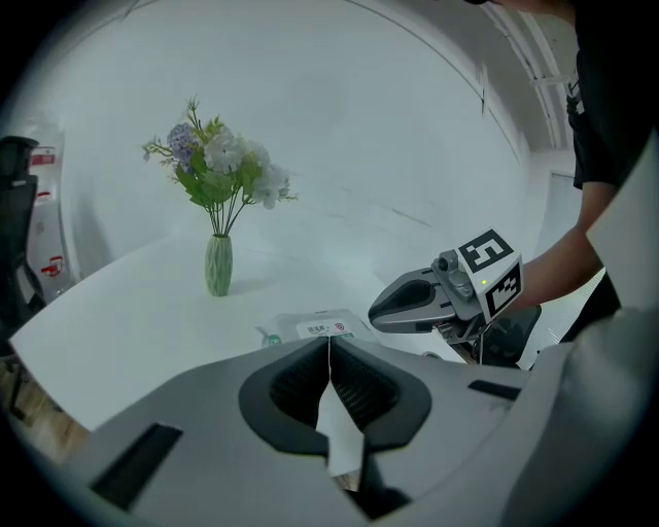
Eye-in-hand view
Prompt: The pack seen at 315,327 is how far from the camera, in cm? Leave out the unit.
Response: 24.6

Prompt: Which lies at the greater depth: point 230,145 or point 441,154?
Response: point 441,154

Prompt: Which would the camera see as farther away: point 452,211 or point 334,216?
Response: point 452,211

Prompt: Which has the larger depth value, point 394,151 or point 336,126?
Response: point 394,151

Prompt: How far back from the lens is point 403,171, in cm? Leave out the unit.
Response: 60.6

